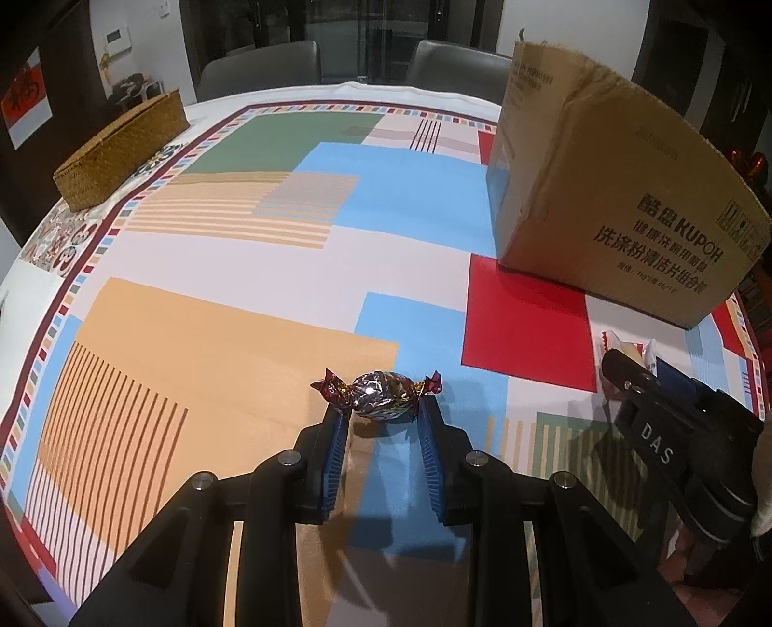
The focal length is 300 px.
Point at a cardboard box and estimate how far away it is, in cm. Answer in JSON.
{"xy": [612, 199], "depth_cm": 11.6}
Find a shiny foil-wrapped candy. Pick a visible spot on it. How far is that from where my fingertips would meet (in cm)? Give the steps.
Where the fingertips would meet: pixel (382, 405), depth: about 13.1 cm
Shiny foil-wrapped candy: pixel (379, 395), depth: about 10.8 cm
Forward = object depth - fingertip depth = 10.8 - 13.1 = -2.3 cm
Right of the fingertips: about -0.1 cm
Down from the fingertips: about -1.0 cm
Total distance = sqrt(forward^2 + right^2 + down^2) = sqrt((-2.3)^2 + (-0.1)^2 + (-1.0)^2) = 2.5 cm
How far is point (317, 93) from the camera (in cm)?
42.3
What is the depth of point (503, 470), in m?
0.072
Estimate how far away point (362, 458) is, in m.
0.130
